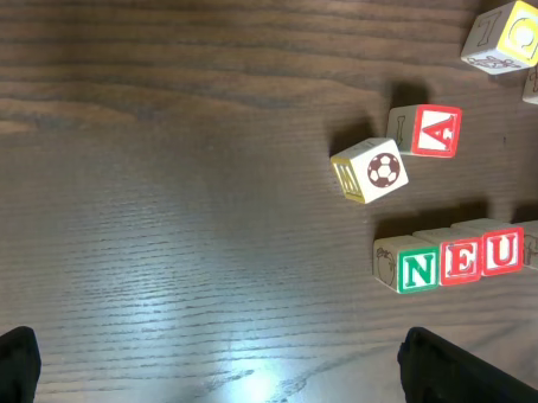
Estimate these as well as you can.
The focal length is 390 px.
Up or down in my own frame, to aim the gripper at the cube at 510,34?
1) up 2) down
1)
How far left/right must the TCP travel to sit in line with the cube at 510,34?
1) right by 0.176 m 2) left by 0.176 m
1)
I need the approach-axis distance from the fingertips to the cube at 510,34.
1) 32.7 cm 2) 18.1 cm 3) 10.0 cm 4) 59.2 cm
2)
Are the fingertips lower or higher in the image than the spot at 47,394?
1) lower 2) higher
2)
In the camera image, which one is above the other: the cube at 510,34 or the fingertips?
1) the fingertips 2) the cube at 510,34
2)
